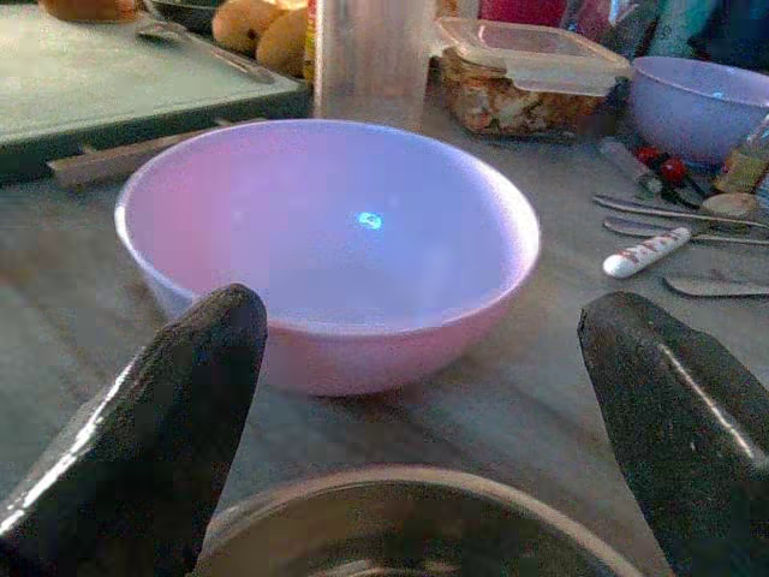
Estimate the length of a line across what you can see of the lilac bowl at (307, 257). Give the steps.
True size ≈ 11.7 cm
Opposite edges: (133, 257), (536, 257)
Size in pixels = 536 − 133 = 403 px
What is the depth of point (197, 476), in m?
0.070
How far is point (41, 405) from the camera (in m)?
0.164
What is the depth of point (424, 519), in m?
0.124
